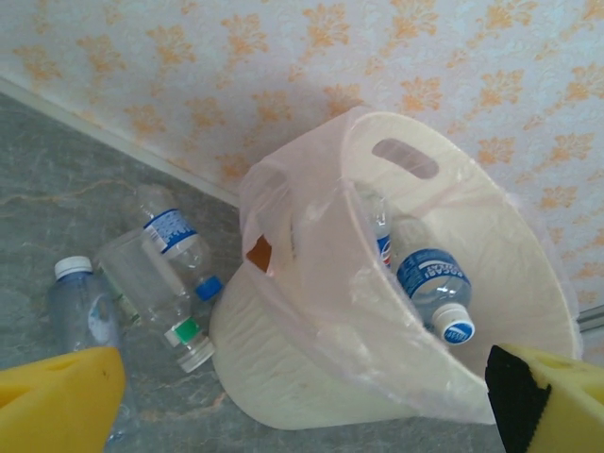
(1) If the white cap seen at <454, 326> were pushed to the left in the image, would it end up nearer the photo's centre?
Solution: Yes.
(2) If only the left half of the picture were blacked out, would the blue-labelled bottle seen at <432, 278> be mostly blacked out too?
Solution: No.
